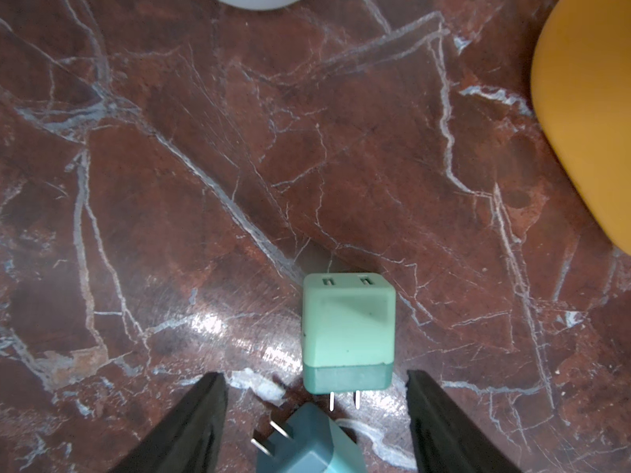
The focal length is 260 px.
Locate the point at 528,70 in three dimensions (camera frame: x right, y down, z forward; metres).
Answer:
(0.103, -0.075, 0.128)

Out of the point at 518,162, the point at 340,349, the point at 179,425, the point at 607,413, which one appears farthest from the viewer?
the point at 607,413

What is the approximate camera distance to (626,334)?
161mm

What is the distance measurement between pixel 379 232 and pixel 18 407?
19.9 centimetres

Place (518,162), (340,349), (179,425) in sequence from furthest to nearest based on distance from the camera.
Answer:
(518,162), (340,349), (179,425)

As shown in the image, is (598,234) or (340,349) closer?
(340,349)

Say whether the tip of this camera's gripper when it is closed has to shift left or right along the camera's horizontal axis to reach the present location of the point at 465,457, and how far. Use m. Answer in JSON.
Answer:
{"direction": "right", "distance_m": 0.033}

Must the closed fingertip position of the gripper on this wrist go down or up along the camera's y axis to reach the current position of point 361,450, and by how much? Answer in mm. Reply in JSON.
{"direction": "down", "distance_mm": 63}

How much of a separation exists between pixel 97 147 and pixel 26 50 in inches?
1.64

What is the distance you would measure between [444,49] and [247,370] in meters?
0.176

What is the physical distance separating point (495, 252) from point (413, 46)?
0.348 feet

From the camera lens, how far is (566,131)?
0.114m

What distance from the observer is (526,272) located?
0.147m

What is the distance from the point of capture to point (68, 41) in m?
0.108

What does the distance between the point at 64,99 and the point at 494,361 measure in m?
0.247

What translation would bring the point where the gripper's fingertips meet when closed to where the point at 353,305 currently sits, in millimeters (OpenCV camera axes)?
(16, -22, 17)

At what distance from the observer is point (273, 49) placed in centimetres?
11.5

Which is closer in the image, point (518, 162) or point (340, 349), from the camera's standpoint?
point (340, 349)

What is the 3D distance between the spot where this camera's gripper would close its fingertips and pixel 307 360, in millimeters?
20

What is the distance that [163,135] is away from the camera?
117 mm

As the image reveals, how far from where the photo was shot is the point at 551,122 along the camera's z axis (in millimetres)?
119

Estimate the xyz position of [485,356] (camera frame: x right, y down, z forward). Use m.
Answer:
(0.098, 0.065, 0.154)

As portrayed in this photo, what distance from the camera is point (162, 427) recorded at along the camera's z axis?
0.224 ft

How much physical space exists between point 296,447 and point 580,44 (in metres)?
0.193

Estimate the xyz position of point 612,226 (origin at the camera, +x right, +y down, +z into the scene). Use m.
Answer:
(0.145, -0.004, 0.129)

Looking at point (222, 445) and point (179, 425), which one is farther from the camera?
point (222, 445)

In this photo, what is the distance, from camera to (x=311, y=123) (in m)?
0.122
